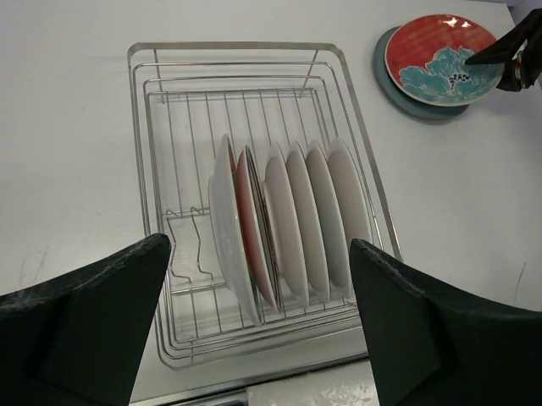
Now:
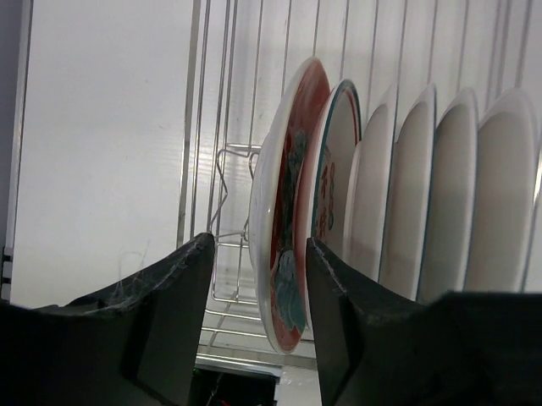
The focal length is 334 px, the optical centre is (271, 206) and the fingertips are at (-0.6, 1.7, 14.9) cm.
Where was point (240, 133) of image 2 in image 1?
[169, 205]
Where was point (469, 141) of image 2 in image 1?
[323, 166]
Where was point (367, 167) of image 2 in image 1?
[276, 195]
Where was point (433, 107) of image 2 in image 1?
[300, 152]
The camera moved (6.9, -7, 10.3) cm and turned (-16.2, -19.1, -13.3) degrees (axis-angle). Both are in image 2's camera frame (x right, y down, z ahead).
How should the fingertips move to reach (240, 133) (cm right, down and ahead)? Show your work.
In image 1: (169, 205)
Lens distortion: small
Corrected for the turn = (169, 205) rotated by (16.2, 19.1, 13.3) degrees = (295, 99)
Parallax in x = 295 − 240 = 55 px
Pixels from centre = 295 − 271 = 24 px
Depth = (focal length × move right − pixels from centre × move ahead) ÷ parallax = (334 × 6.9 − 24 × 10.3) ÷ 55 = (2304.6 − 247.2) ÷ 55 = 2057.4 ÷ 55 = 37.4 cm
Right of the camera = (x − centre x) × depth ÷ focal length = (240 − 271) × 37.4 ÷ 334 = -3.5 cm
Down from the camera = (y − centre y) × depth ÷ focal length = (133 − 206) × 37.4 ÷ 334 = -8.2 cm
From the fingertips = (right, down, depth) − fingertips = (-3.5, -8.2, 37.4) − (-0.6, 1.7, 14.9) = (-2.9, -9.9, 22.5) cm
Between the fingers? no
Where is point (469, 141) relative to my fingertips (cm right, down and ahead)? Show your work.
In image 1: (323, 166)
Lens distortion: small
Corrected for the turn = (323, 166) rotated by (16.2, 19.1, 13.3) degrees = (480, 83)
Parallax in y = 83 − 141 = -58 px
Pixels from centre = 83 − 206 = -123 px
Depth = (focal length × move down − pixels from centre × move ahead) ÷ parallax = (334 × (-7) − (-123) × 10.3) ÷ (-58) = (-2338 − (-1266.9)) ÷ (-58) = -1071.1 ÷ (-58) = 18.5 cm
Right of the camera ≈ 11.2 cm
Down from the camera ≈ -3.6 cm
From the fingertips = (right, down, depth) − fingertips = (11.2, -3.6, 18.5) − (-0.6, 1.7, 14.9) = (11.8, -5.3, 3.6) cm
Between the fingers? no
